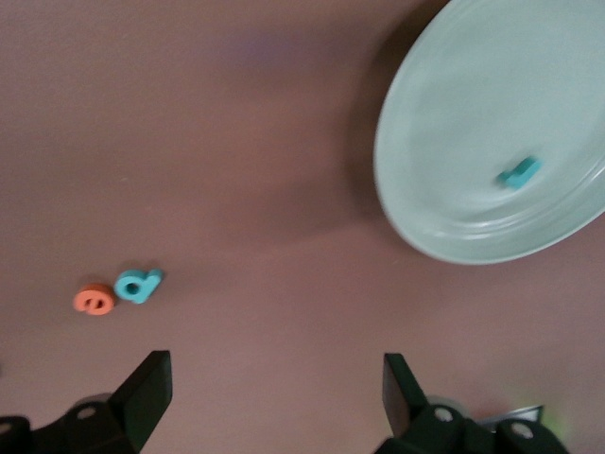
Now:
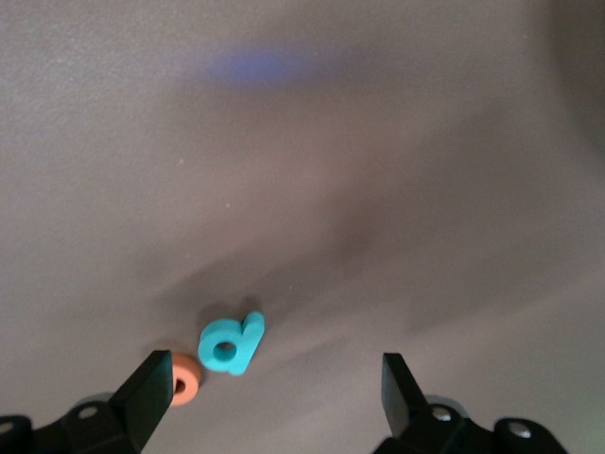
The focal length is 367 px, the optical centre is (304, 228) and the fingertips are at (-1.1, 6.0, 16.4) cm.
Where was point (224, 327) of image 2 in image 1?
[135, 274]
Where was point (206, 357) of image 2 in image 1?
[119, 290]
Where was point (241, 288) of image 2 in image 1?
[150, 254]
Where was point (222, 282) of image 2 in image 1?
[138, 248]
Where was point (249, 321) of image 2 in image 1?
[151, 273]
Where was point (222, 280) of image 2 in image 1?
[138, 247]
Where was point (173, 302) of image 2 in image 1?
[104, 253]
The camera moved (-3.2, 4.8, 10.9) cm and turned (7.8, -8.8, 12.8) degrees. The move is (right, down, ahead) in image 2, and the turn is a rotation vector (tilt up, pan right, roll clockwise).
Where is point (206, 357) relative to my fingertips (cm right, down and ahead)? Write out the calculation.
Match in image 1: (119, 290)
Lens distortion: small
Corrected for the turn = (119, 290) rotated by (-7.8, 8.8, -12.8) degrees = (202, 370)
Shift in y = 370 - 357 = 13 px
Pixels from centre = 370 - 228 = 142 px
Depth = (focal length × move down - pixels from centre × move ahead) / shift = (367 × 4.8 - 142 × 10.9) / 13 = (1761.6 - 1547.8) / 13 = 213.8 / 13 = 16.4 cm
Right of the camera = (x - centre x) × depth / focal length = (206 - 304) × 16.4 / 367 = -4.4 cm
Down from the camera = (y - centre y) × depth / focal length = (357 - 228) × 16.4 / 367 = 5.8 cm
Offset = (right, down, depth) - fingertips = (-4.4, 5.8, 16.4) - (-1.1, 6.0, 16.4) = (-3.3, -0.2, 0.0) cm
Between the fingers? maybe
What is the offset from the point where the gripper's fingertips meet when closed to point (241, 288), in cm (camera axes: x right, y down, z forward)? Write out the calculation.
Match in image 1: (150, 254)
Lens distortion: small
Corrected for the turn = (150, 254) rotated by (-7.8, 8.8, -12.8) degrees = (224, 329)
Shift in y = 329 - 288 = 41 px
Pixels from centre = 329 - 228 = 101 px
Depth = (focal length × move down - pixels from centre × move ahead) / shift = (367 × 4.8 - 101 × 10.9) / 41 = (1761.6 - 1100.9) / 41 = 660.7 / 41 = 16.1 cm
Right of the camera = (x - centre x) × depth / focal length = (241 - 304) × 16.1 / 367 = -2.8 cm
Down from the camera = (y - centre y) × depth / focal length = (288 - 228) × 16.1 / 367 = 2.6 cm
Offset = (right, down, depth) - fingertips = (-2.8, 2.6, 16.1) - (-1.1, 6.0, 16.4) = (-1.7, -3.4, -0.3) cm
Between the fingers? no
